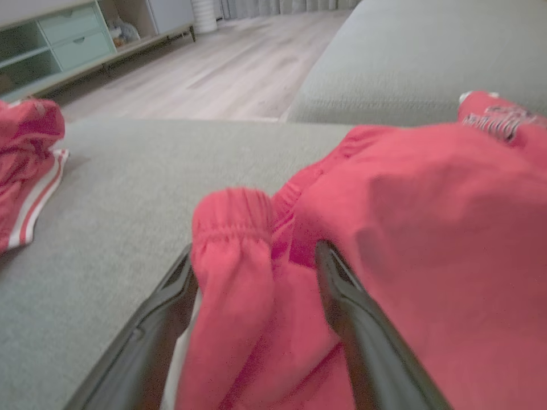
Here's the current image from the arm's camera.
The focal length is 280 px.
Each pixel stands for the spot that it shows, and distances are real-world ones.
The Euclidean distance from the point at <172, 142> to the point at <397, 77> measures 34cm.
The Euclidean distance from the point at <273, 20> to the point at <303, 111> measures 299cm.
The Euclidean distance from the point at <368, 77> to the point at <25, 252> measures 47cm.
From the camera's viewpoint, the closer of the point at <273, 20> and the point at <303, 111> is the point at <303, 111>.
In this image, the depth of the point at <25, 252> is roughly 18cm.
